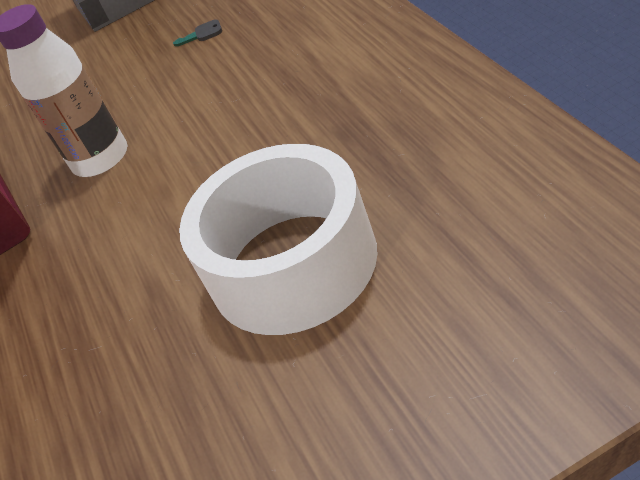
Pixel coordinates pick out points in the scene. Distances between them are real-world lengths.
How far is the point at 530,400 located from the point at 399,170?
178 millimetres

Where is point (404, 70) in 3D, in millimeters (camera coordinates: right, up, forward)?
(58, 116, 571)

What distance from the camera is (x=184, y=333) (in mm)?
461

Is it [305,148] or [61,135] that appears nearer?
[305,148]

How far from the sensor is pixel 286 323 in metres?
0.43

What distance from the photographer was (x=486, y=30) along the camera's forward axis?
2.09m

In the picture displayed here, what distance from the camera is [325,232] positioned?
0.41 m

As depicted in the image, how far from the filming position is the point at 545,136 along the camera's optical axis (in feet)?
1.60

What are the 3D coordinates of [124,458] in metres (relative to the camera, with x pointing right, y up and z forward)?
(-0.097, -0.109, 0.415)

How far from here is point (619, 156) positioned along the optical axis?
0.46 meters

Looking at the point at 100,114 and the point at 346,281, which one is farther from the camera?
the point at 100,114

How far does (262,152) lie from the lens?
473 mm

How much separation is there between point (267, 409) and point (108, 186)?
0.24 metres

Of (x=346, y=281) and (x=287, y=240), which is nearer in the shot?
(x=346, y=281)

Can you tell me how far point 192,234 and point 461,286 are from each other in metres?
0.14

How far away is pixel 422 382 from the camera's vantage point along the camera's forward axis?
15.61 inches

